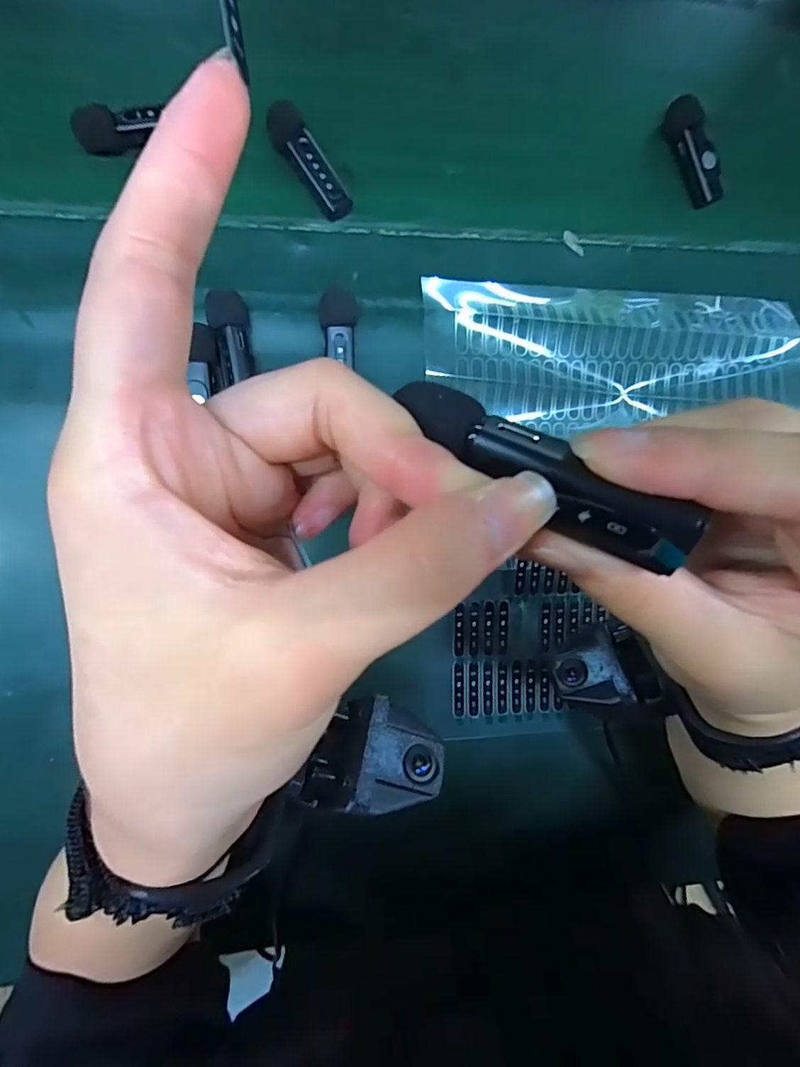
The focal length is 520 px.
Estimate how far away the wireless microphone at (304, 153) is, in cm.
29.0
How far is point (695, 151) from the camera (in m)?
0.315
